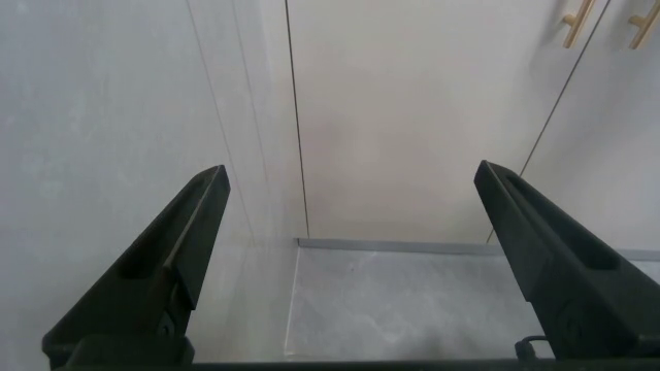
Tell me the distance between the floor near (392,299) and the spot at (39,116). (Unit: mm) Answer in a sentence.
I get 742 millimeters.

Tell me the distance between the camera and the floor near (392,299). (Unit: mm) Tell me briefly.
Depth: 762 millimeters.

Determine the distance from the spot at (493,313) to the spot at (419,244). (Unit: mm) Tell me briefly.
About 220 millimeters, straight-line.

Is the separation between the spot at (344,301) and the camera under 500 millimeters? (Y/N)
N

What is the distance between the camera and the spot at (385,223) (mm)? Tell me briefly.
About 706 millimeters.

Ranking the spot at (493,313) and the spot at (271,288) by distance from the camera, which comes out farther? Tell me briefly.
Farther: the spot at (493,313)

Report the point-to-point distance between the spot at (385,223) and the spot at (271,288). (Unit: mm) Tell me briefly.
About 281 millimeters, straight-line.

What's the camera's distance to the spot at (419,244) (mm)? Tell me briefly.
838 millimeters.

